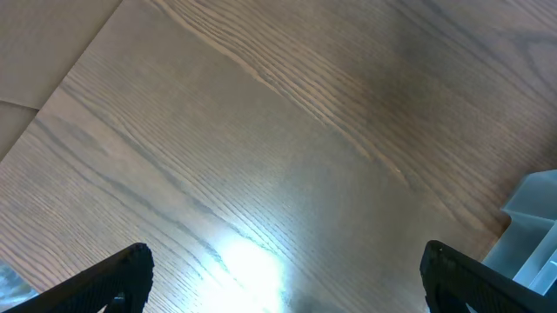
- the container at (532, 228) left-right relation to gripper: Right.
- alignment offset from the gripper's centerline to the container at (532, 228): Right: 0.299 m / down: 0.150 m.
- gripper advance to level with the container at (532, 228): 0.191 m.
